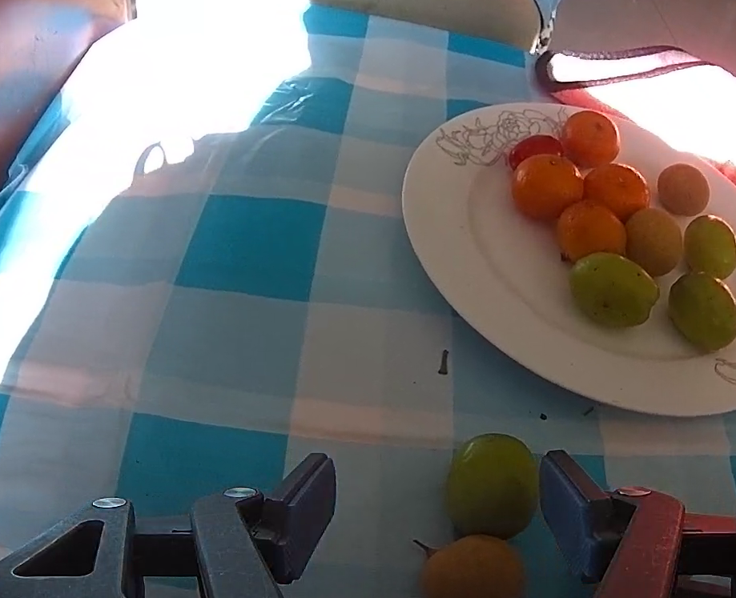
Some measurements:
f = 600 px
the spot at pixel <319, 400> depth estimate = 20.7 cm
the spot at pixel <125, 70>-the spot at pixel <697, 376> closer to camera = the spot at pixel <697, 376>
farther-by the spot at pixel <183, 377> vs the spot at pixel <467, 467> = 3.5 cm
measured depth of the spot at pixel <215, 253> = 24.5 cm
the spot at pixel <323, 55> z distance from camera = 36.1 cm
the spot at pixel <215, 253> distance from the spot at pixel <125, 70> = 17.9 cm
